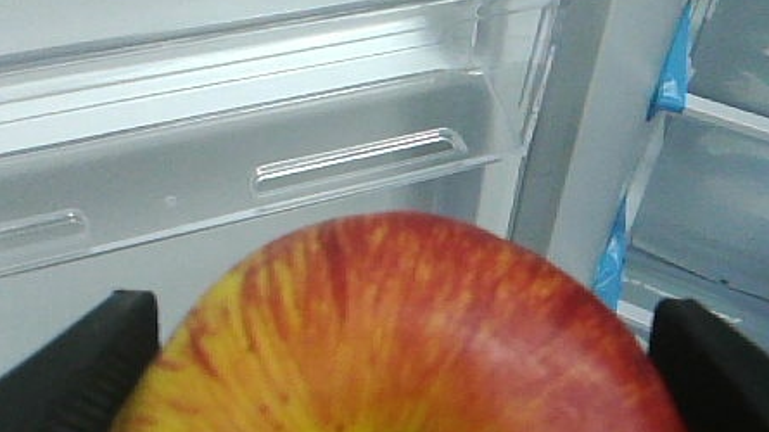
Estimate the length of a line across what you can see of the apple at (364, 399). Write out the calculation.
Real size ≈ 6.0 cm
Endpoints: (128, 399), (669, 399)
Apparent size = 669 − 128 = 541 px
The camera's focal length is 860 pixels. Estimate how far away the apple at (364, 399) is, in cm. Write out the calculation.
Distance = focal length × real size / apparent size = 860 × 6.0 / 541 = 9.5 cm
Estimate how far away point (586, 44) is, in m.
0.452
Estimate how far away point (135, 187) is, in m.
0.316
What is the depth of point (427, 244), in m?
0.101
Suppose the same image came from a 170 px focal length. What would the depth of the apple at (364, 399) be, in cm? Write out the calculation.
Distance = focal length × real size / apparent size = 170 × 6.0 / 541 = 1.9 cm
